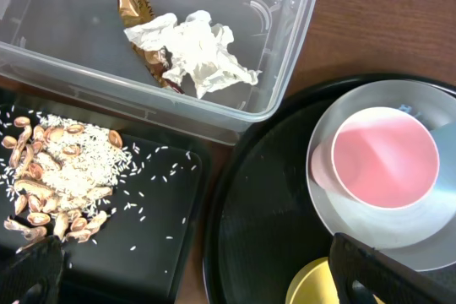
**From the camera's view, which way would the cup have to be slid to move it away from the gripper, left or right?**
right

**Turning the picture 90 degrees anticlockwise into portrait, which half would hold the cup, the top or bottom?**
top

